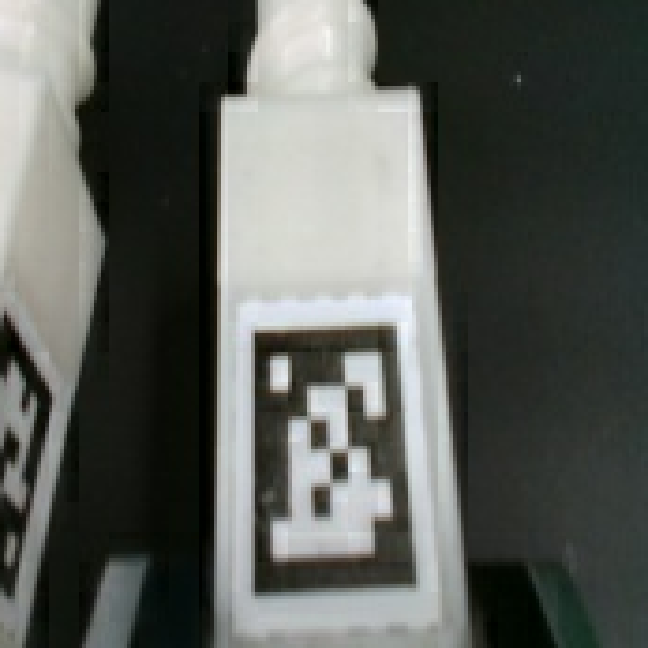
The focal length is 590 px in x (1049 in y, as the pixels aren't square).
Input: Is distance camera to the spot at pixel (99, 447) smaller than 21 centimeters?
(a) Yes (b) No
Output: (a) Yes
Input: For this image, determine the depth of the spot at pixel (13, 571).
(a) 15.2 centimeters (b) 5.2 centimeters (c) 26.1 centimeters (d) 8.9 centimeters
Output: (d) 8.9 centimeters
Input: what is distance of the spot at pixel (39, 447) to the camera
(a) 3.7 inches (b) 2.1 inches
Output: (a) 3.7 inches
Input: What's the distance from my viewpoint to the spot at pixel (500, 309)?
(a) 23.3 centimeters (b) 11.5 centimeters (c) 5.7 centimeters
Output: (b) 11.5 centimeters
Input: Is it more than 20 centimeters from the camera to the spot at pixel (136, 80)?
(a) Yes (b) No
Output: (b) No
